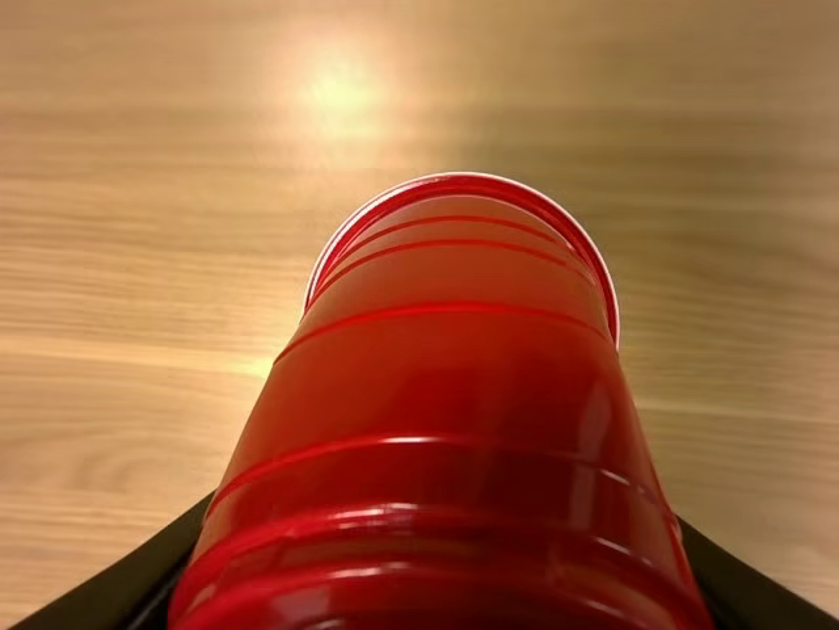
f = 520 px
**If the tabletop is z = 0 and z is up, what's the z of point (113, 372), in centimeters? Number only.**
0.0

